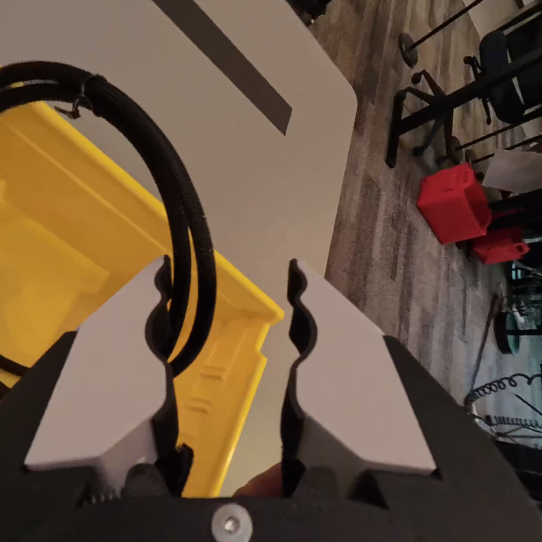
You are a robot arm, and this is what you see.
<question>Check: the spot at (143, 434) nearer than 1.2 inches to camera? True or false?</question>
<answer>false</answer>
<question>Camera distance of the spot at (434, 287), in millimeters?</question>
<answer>roughly 2402 millimeters</answer>
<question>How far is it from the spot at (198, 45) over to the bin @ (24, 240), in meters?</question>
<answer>roughly 0.275 meters</answer>
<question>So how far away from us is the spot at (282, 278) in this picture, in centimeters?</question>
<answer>roughly 38.6 centimeters</answer>
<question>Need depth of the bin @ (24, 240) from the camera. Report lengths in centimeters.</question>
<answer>roughly 21.1 centimeters</answer>
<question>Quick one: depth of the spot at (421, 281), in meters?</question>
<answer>roughly 2.293 meters</answer>
